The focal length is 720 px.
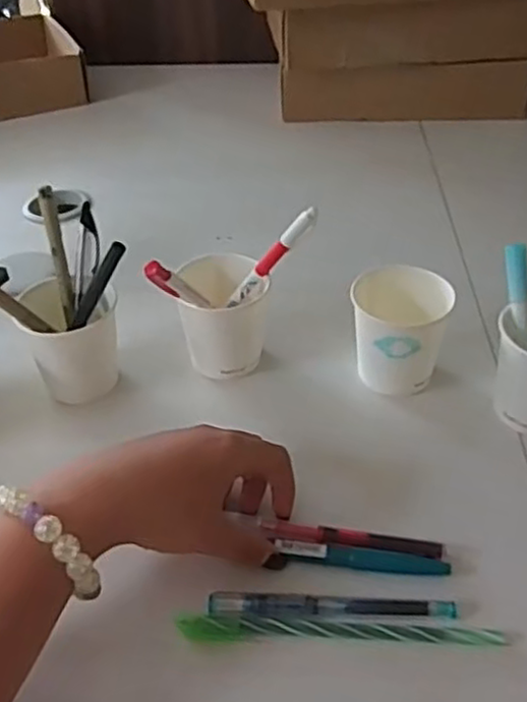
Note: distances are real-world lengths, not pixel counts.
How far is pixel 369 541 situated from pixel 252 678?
0.329ft

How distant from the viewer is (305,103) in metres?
0.85

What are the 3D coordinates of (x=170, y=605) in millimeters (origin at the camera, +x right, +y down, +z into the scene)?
(-50, 137, 390)

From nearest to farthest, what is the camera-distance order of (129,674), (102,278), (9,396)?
1. (129,674)
2. (102,278)
3. (9,396)

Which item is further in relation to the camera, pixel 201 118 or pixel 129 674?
pixel 201 118

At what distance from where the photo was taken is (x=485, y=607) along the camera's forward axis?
38.9 cm

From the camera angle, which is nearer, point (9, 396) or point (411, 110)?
point (9, 396)

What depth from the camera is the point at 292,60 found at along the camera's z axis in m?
0.81

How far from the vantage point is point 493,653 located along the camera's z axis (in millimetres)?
367

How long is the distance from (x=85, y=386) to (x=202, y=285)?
4.37 inches

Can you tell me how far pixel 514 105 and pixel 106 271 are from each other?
60.0cm

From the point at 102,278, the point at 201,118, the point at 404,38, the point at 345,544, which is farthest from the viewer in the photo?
the point at 201,118

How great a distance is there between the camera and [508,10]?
767 millimetres

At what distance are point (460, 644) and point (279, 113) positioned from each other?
70.1cm

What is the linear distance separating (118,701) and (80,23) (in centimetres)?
92.6

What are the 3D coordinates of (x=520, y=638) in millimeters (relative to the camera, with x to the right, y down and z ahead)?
(131, 147, 374)

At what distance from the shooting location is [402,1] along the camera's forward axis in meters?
0.76

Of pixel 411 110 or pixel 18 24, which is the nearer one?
pixel 411 110

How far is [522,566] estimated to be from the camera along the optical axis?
0.41m

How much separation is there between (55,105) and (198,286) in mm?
542

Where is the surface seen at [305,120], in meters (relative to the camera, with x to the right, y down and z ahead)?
(0.052, -0.282, 0.871)

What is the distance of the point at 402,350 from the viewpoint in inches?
18.83

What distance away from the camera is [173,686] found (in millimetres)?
363
